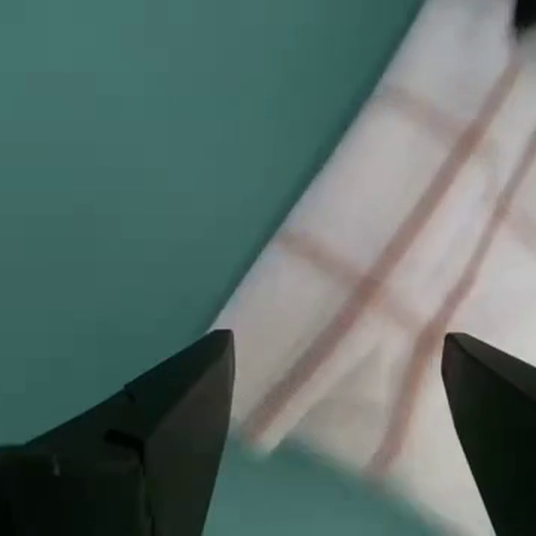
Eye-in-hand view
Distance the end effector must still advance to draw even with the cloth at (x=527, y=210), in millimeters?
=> In the pointing direction, the distance still to close between the jaws and the cloth at (x=527, y=210) is 126 millimeters.
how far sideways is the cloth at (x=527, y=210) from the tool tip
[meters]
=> The TCP must translate sideways to align with the cloth at (x=527, y=210), by 0.102 meters right.
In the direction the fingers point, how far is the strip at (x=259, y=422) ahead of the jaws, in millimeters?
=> The fingertips would draw even with the strip at (x=259, y=422) after a forward move of 53 millimeters.
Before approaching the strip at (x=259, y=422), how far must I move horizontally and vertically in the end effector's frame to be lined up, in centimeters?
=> The sideways and vertical offset from the gripper's axis to the strip at (x=259, y=422) is 2.1 centimeters left and 6.1 centimeters down.
